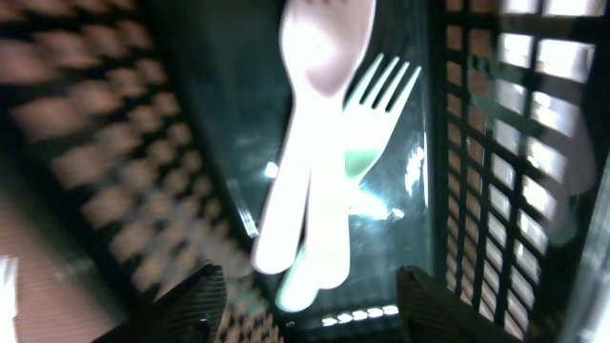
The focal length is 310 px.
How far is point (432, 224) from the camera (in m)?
0.174
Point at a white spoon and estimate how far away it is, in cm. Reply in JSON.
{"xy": [327, 25], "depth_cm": 11.5}
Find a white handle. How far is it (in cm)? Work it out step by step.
Pixel: (276, 243)
Edges: (271, 186), (306, 195)
Span in pixels = sqrt((306 - 271)^2 + (195 - 186)^2) = 36 px
Real span: about 1.8 cm
Distance = focal length * real span / span in pixels = 310 * 1.8 / 36 = 15.5 cm
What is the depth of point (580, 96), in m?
0.066
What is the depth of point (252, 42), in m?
0.127
